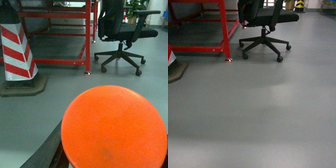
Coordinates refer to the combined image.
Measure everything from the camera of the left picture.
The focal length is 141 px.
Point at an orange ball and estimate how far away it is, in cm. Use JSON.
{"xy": [114, 129], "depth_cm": 6.1}
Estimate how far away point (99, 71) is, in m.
1.543
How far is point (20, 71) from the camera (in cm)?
110.4
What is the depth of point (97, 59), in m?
1.825
